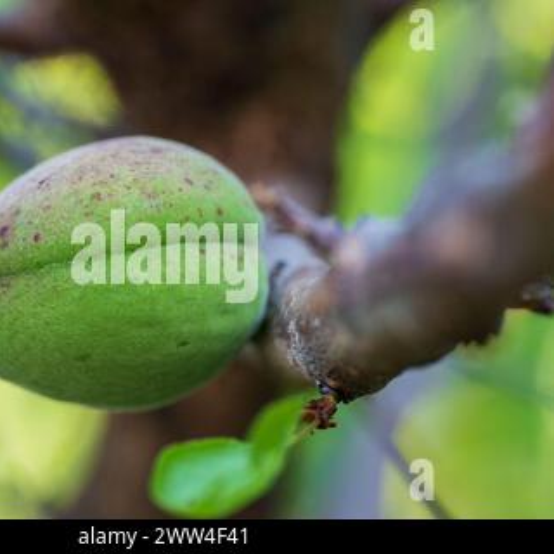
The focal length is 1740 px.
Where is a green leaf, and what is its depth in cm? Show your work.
Pixel: (225, 466)
Endpoints: (158, 504), (303, 402)
Apparent span = √((303 - 158)² + (504 - 402)²) = 177 px
True span ≈ 1.9 cm
Depth = focal length × true span / apparent span = 1740 × 1.9 / 177 = 18.7 cm
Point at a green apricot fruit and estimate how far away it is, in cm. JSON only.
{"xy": [118, 310], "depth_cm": 17.7}
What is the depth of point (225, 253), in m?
0.185
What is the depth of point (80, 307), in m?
0.177
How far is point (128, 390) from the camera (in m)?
0.184
